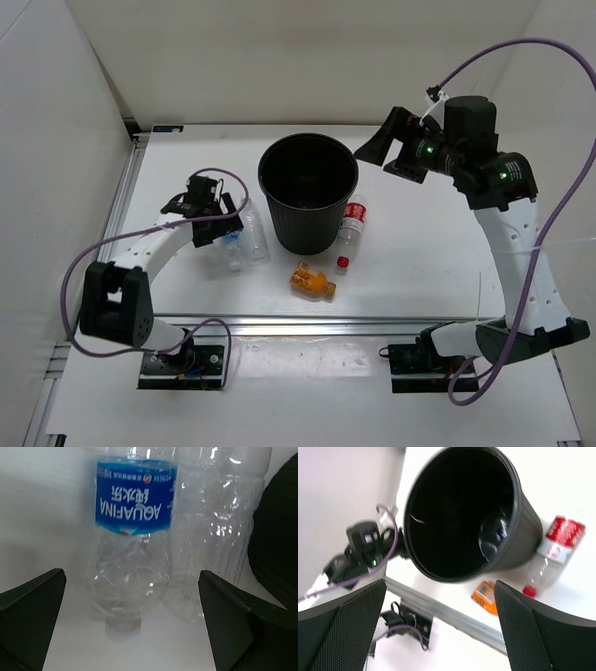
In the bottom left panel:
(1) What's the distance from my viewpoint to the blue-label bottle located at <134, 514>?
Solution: 0.148 m
